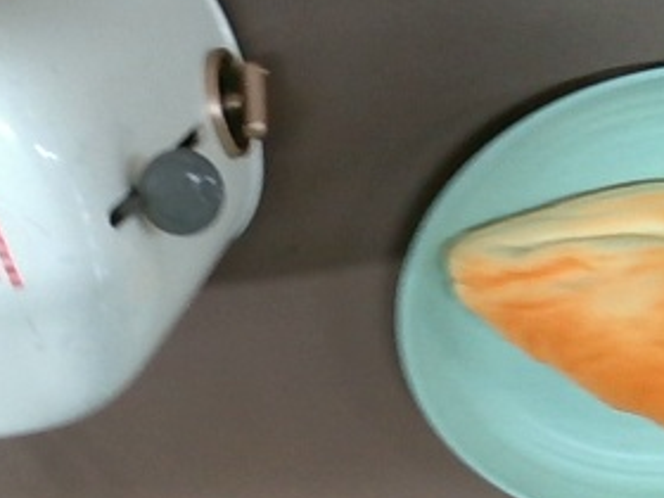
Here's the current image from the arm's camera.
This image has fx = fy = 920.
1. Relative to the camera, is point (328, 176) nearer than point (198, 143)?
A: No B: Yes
A
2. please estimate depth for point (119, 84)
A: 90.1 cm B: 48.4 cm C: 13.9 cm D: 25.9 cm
D
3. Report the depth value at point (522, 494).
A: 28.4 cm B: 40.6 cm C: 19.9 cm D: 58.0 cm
B
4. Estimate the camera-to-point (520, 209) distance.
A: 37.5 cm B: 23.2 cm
A
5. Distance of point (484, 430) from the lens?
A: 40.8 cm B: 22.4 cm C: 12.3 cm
A
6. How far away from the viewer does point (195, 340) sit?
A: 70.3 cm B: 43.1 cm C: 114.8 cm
B
